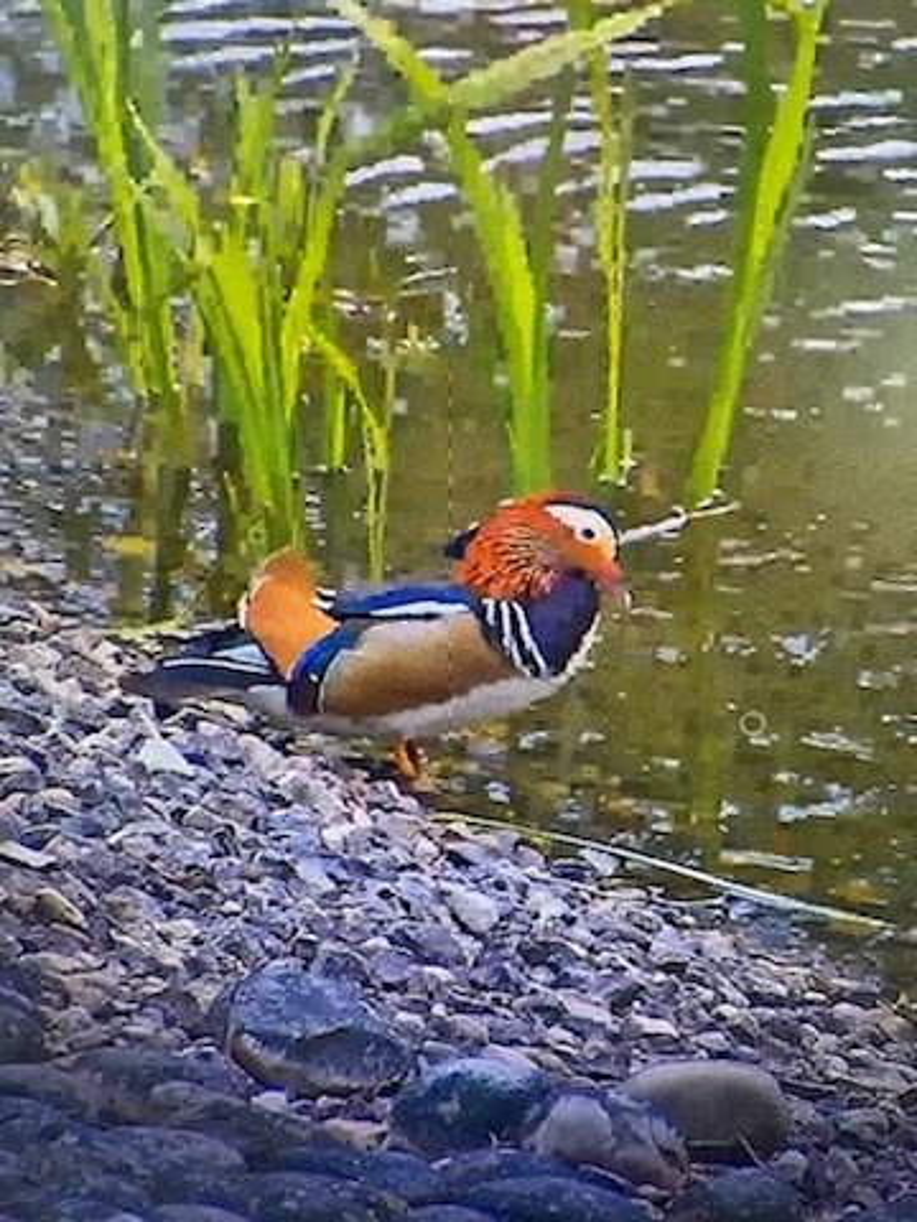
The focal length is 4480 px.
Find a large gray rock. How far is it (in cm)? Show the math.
Pixel: (312, 1034)
Opposite edges: (230, 1004), (408, 1073)
Size in pixels = sqrt((408 - 230)^2 + (1073 - 1004)^2) = 191 px
Real size: about 13.2 cm
Distance = focal length * real size / size in pixels = 4480 * 13.2 / 191 = 309.6 cm
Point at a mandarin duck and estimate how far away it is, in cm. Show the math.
Pixel: (413, 635)
Opposite edges: (128, 691), (622, 579)
Size in pixels = sqrt((622 - 128)^2 + (691 - 579)^2) = 507 px
Real size: about 36.8 cm
Distance = focal length * real size / size in pixels = 4480 * 36.8 / 507 = 325.2 cm
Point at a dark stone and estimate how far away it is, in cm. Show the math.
Pixel: (138, 1162)
Opposite edges: (24, 1154), (243, 1169)
Size in pixels = sqrt((243 - 24)^2 + (1169 - 1154)^2) = 220 px
Real size: about 14.8 cm
Distance = focal length * real size / size in pixels = 4480 * 14.8 / 220 = 301.4 cm
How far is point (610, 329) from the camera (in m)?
3.253
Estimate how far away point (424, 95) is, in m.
3.240
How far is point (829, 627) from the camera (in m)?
3.265
